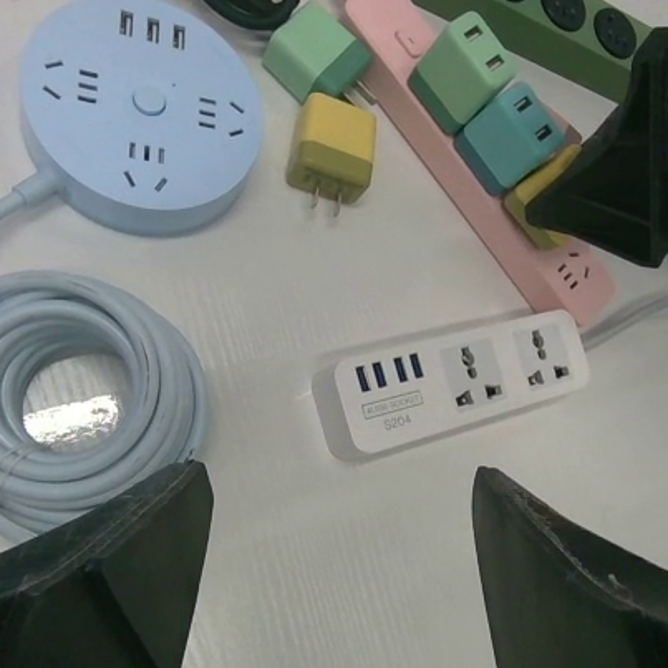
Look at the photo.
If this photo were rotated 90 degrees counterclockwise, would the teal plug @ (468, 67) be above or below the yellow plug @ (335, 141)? above
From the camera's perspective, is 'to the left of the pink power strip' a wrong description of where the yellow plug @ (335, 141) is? no
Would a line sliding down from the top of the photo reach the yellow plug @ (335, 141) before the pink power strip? yes
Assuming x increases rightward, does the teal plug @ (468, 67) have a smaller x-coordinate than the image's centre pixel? no
